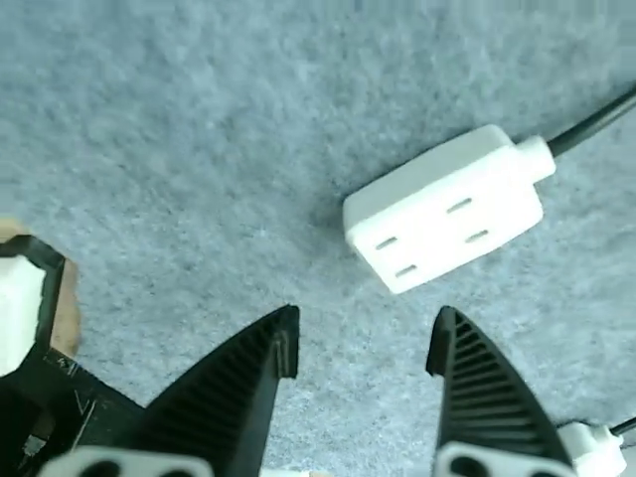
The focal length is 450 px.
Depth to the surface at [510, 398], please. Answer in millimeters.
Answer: Around 91mm.
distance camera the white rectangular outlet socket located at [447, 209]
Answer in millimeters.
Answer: Around 124mm.
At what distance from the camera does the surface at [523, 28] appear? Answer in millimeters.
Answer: Around 110mm.
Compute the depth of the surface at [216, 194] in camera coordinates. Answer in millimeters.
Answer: Around 143mm.
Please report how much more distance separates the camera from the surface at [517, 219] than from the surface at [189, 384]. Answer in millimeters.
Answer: Around 33mm.
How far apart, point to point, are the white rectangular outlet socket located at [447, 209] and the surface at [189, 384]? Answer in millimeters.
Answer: Around 79mm.
